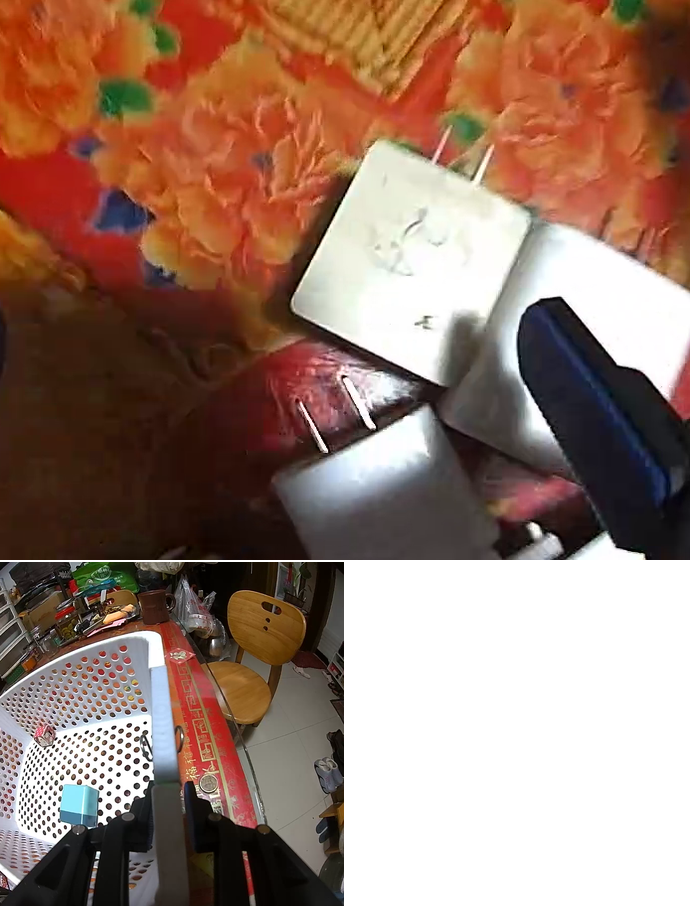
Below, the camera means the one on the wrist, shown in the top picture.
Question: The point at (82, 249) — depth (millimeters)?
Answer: around 190 mm

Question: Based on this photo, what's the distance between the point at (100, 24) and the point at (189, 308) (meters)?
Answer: around 0.112 m

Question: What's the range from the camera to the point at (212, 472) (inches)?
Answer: around 7.3 in

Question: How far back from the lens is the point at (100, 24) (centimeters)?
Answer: around 20.1 cm

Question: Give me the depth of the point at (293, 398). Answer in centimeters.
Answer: around 18.9 cm

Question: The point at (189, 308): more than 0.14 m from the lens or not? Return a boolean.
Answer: true

